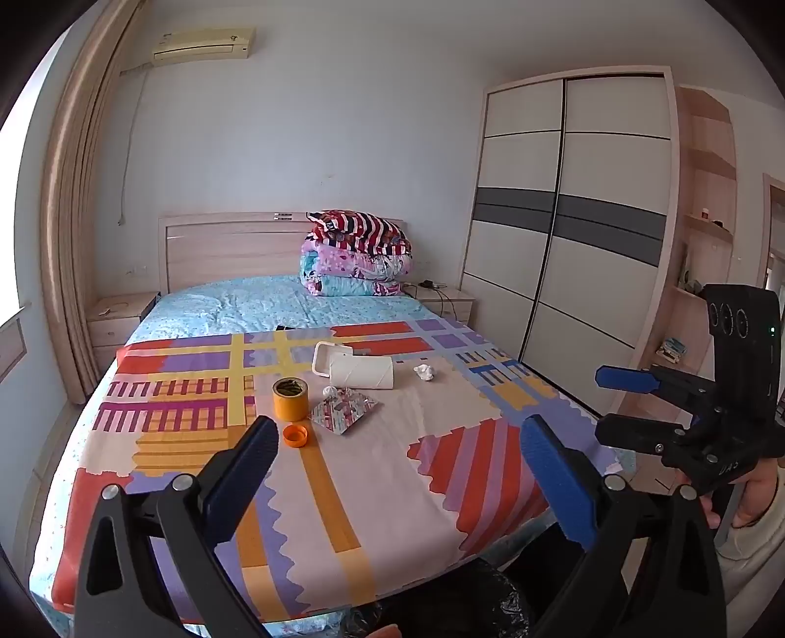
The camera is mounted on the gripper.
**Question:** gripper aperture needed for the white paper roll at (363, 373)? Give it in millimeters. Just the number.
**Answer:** 44

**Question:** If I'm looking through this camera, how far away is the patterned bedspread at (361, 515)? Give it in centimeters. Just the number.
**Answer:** 23

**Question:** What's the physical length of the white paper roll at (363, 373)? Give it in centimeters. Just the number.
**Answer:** 9

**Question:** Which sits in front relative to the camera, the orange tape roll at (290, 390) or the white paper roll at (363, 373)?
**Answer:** orange tape roll

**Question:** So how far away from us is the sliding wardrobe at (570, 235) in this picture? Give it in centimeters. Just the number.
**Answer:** 148

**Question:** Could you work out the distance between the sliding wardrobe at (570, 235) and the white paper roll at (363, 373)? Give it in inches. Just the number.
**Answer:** 64

